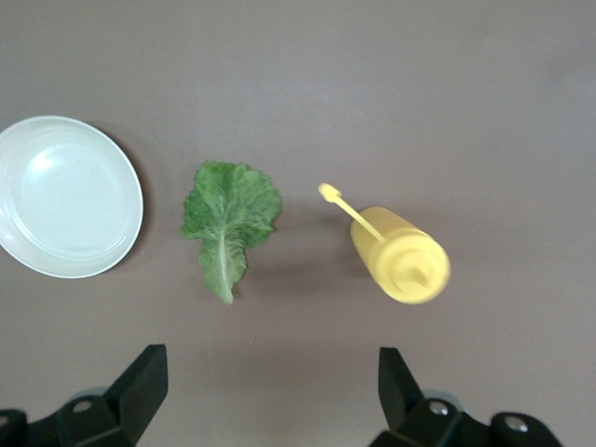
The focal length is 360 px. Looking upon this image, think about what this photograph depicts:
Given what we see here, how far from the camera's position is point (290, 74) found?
0.431m

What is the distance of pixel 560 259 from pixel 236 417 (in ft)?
1.644

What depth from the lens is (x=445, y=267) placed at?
30.3 cm

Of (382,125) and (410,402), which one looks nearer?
(410,402)

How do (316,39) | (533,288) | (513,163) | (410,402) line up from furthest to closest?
(533,288), (513,163), (316,39), (410,402)

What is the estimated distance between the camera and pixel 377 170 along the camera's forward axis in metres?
0.454

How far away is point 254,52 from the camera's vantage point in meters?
0.427

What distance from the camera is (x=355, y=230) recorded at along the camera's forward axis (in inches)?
16.73

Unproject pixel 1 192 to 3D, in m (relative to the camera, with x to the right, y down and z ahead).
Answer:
(-0.372, -0.041, 0.445)

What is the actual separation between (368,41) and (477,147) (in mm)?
187

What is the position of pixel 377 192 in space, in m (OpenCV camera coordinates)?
(0.098, -0.042, 0.459)

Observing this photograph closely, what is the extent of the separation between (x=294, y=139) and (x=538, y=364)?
0.464m

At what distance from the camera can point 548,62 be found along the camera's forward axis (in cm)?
42.9

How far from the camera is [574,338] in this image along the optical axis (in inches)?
19.62

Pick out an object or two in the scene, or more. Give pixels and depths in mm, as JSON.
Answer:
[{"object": "cream plate", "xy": [65, 196], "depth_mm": 455}, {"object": "lettuce leaf", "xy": [228, 223], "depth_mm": 447}, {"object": "yellow squeeze bottle", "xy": [401, 256], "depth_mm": 299}]

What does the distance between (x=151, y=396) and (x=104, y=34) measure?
445mm

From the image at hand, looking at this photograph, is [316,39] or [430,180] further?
[430,180]

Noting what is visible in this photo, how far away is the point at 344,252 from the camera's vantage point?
474mm
